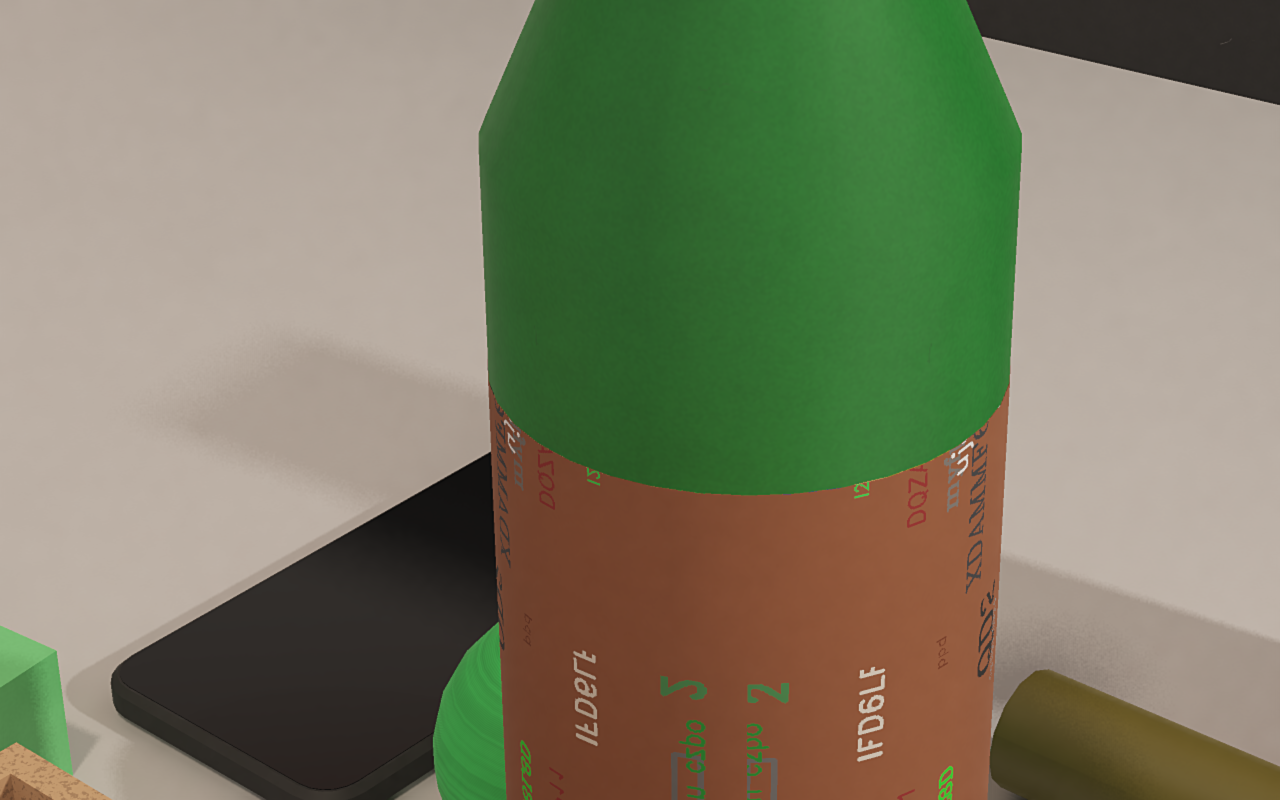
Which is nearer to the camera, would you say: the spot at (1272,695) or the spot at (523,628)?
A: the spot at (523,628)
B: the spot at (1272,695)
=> A: the spot at (523,628)
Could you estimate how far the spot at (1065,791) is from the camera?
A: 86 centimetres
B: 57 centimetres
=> B: 57 centimetres
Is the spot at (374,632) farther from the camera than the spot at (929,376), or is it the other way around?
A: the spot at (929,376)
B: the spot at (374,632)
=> B: the spot at (374,632)
